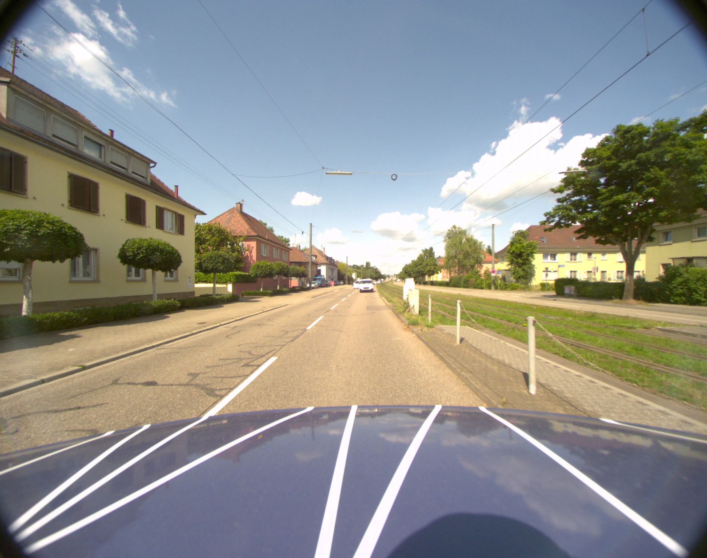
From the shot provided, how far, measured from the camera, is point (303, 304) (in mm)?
18026

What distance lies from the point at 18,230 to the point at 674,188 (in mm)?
28280

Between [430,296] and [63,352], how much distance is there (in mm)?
25502

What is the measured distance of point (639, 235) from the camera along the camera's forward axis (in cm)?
1638

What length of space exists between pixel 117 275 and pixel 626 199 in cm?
2923

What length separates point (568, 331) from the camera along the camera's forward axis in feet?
28.4

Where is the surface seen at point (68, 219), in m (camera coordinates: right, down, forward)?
(-12.10, -2.61, 10.47)

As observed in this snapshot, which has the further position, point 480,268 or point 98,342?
point 480,268

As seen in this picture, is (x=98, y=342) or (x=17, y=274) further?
(x=17, y=274)

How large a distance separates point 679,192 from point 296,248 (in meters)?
51.9

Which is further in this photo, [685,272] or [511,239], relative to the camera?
[511,239]

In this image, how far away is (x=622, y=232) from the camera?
17.1 metres

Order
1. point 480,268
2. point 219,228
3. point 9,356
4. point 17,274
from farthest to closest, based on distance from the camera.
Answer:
point 480,268, point 219,228, point 17,274, point 9,356

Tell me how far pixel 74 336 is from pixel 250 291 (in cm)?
1995

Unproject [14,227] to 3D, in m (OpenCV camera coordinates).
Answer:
(-9.30, -1.47, 6.79)

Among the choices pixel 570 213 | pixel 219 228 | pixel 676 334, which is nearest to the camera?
pixel 676 334

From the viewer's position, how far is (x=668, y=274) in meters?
16.7

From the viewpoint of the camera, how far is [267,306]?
16330mm

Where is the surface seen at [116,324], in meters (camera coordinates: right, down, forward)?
(-8.75, 1.58, 9.13)

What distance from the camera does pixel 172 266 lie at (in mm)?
12139

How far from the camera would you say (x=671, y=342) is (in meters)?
6.97

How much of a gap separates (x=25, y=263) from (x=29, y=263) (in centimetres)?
8

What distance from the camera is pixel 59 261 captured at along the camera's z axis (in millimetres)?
7795
